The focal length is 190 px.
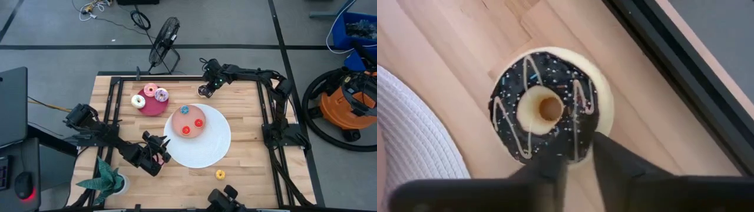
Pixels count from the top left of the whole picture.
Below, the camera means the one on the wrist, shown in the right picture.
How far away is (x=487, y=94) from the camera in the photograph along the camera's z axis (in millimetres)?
151

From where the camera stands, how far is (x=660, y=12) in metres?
0.130

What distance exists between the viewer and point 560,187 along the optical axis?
6.6cm

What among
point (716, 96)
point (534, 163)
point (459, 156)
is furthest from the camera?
point (459, 156)

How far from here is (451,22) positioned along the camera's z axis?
0.504 ft

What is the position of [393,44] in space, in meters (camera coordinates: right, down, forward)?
(-0.140, -0.052, 0.155)

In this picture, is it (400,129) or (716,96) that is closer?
(716,96)

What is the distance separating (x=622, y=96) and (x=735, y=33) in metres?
0.098

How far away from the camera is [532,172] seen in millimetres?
61

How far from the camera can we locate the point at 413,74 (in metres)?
0.154

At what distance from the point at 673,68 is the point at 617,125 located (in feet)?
0.182

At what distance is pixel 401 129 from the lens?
0.151 meters

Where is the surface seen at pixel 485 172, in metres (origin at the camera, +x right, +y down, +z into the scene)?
(-0.062, 0.050, 0.150)

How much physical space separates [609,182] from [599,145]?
1.7 cm

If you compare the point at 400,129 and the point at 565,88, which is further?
the point at 400,129

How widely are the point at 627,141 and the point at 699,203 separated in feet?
0.366

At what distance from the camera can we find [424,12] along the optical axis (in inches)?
6.09

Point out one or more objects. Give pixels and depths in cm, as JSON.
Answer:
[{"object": "chocolate donut", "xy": [548, 106], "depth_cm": 12.1}]
